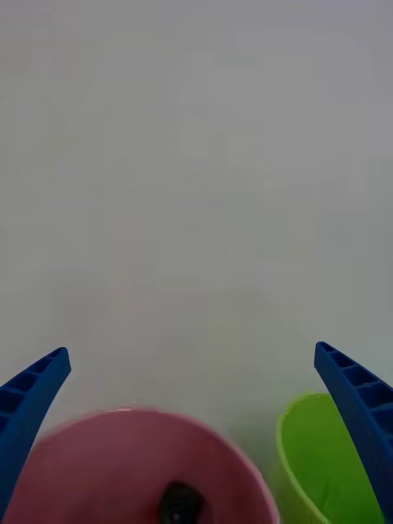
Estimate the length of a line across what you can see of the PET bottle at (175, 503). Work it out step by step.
Real size ≈ 3.3 cm
Edges: (160, 503), (202, 503)
Size in the image = 202 - 160 = 42 px
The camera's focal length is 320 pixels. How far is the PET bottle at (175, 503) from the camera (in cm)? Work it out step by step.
Distance from the camera = focal length * real size / size in the image = 320 * 3.3 / 42 = 25.1 cm
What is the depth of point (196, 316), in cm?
32.0
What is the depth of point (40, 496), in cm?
21.5
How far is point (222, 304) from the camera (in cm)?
32.2
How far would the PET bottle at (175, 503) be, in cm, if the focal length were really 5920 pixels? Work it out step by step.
Distance from the camera = focal length * real size / size in the image = 5920 * 3.3 / 42 = 465.1 cm
